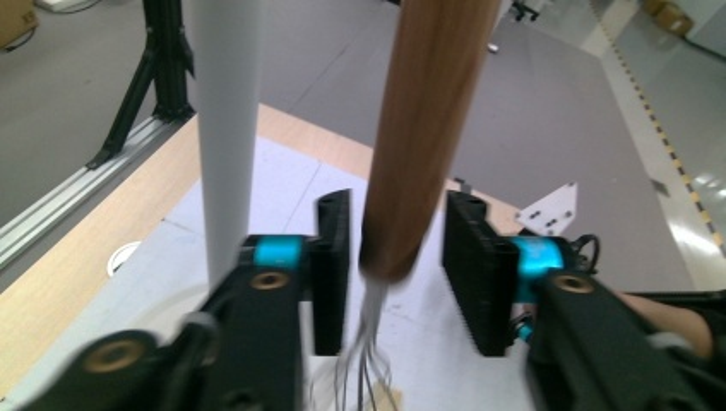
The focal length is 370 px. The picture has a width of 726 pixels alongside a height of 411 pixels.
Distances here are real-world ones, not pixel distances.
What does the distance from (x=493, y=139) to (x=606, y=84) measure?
191.9cm

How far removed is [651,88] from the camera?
3.445 meters

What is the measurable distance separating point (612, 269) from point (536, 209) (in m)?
1.513

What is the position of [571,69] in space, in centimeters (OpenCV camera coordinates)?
(177.6, -114.3, 312.1)

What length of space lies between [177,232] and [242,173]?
34.4 cm

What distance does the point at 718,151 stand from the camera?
114.03 inches

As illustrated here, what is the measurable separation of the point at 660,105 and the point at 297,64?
3.217m

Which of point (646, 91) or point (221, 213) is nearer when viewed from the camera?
point (221, 213)

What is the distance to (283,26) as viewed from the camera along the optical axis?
2143 mm

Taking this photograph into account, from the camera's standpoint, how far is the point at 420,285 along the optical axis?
48.1cm

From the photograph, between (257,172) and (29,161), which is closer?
(257,172)

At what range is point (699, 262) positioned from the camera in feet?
6.006

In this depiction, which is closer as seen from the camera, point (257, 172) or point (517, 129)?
point (257, 172)

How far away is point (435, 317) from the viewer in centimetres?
45.6

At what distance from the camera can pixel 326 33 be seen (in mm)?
2232

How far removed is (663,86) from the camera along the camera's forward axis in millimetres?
3578

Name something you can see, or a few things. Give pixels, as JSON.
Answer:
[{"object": "handle", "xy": [423, 129]}]

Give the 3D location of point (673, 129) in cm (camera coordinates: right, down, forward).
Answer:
(248.4, -59.5, 292.3)
